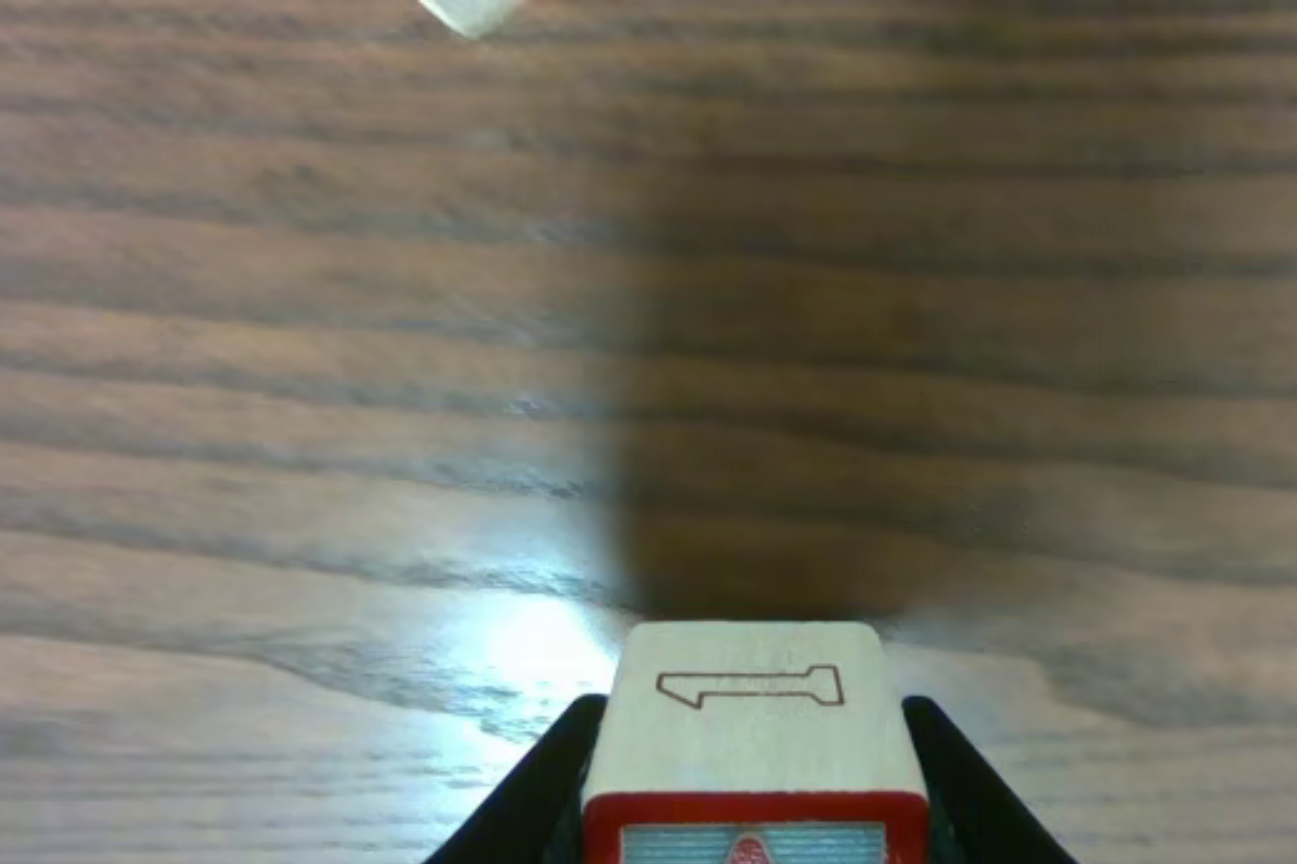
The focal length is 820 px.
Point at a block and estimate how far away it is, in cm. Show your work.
Pixel: (752, 790)
Opposite edges: (592, 761), (917, 761)
Span in the image = 917 - 592 = 325 px
Actual span ≈ 3.0 cm
Distance = focal length × actual span / span in the image = 820 × 3.0 / 325 = 7.6 cm
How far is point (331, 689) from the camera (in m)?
0.115
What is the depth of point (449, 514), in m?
0.110
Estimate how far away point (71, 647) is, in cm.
11.5
